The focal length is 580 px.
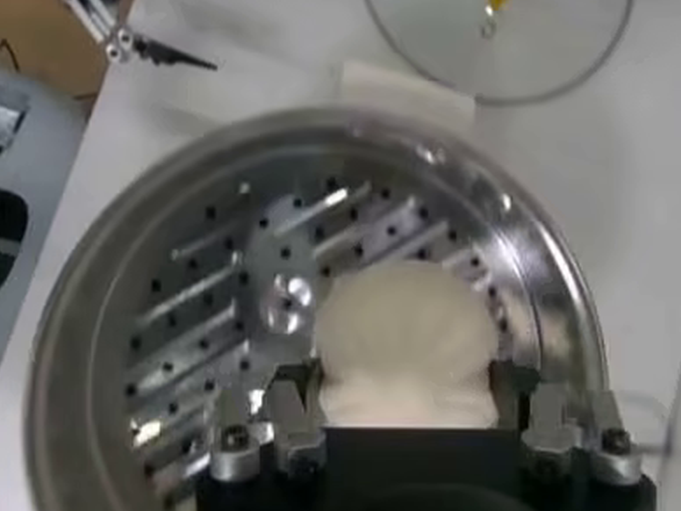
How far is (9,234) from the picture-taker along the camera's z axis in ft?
3.16

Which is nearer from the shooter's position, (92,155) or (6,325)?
(92,155)

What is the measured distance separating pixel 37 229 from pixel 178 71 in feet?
1.89

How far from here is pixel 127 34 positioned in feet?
1.52

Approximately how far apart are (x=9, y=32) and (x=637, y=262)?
4.128ft

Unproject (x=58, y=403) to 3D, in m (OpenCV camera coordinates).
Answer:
(-0.141, 0.074, 0.302)

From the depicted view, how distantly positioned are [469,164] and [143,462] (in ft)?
0.84

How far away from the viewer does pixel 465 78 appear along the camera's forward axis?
545 mm

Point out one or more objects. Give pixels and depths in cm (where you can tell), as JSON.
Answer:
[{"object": "tray", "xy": [190, 367], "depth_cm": 35.6}, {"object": "bun", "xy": [401, 334]}]

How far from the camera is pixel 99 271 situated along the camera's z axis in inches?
12.31

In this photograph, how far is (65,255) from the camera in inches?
20.08

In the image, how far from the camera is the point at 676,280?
1.795 ft

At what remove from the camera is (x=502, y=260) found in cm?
36.2

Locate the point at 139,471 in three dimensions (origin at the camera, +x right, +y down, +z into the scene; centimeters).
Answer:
(-11.6, 12.6, 34.9)

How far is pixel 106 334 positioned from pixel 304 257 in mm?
124

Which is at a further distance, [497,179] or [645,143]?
[645,143]

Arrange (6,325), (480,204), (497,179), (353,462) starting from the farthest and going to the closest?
(6,325)
(480,204)
(497,179)
(353,462)

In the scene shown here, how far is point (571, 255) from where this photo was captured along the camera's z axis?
0.31m
